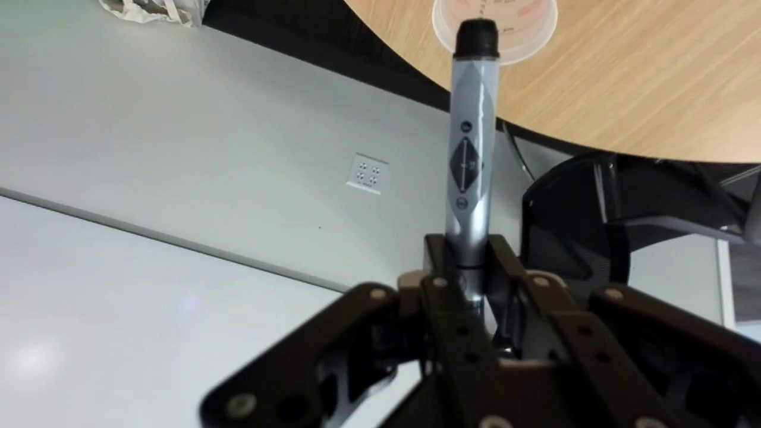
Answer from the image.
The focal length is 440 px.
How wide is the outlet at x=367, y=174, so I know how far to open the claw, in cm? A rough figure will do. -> 12 centimetres
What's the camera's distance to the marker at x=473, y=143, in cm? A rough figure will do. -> 15 centimetres
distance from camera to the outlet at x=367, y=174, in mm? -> 1392 millimetres
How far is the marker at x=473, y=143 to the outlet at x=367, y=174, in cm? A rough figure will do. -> 125 centimetres
